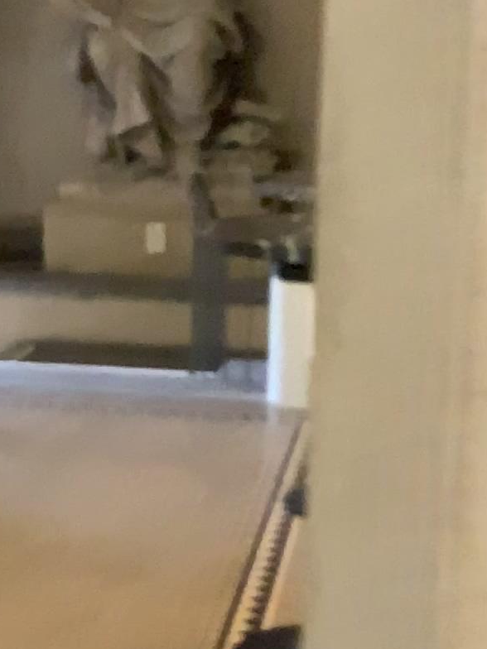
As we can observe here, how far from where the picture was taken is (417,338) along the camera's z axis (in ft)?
5.39

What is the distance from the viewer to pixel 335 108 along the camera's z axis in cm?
163

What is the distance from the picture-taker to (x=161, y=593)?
379 centimetres

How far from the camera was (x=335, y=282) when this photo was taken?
1.65m

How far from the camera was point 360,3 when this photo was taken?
158cm

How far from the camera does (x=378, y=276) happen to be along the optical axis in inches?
64.3

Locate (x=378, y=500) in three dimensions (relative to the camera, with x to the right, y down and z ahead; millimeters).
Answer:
(170, 220, 1686)

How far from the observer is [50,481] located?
4768 mm

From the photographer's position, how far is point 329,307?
165 cm

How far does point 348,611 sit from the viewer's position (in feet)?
5.61
